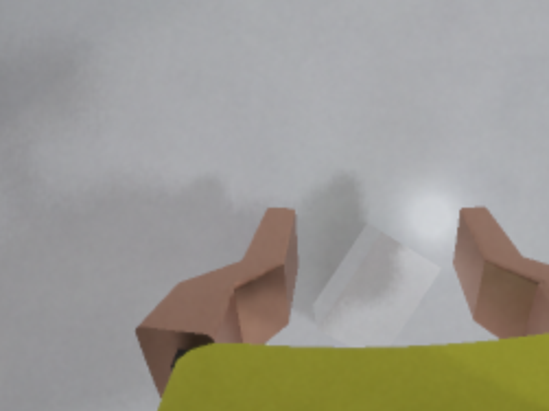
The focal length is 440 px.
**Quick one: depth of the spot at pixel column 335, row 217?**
That's 20.5 cm.

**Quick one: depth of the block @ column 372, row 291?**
That's 17.3 cm.

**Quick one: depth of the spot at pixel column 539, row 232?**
That's 20.1 cm.

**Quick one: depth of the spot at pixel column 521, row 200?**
That's 20.1 cm.

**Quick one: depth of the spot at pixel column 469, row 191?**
That's 20.1 cm.

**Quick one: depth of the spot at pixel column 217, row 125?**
That's 20.5 cm.

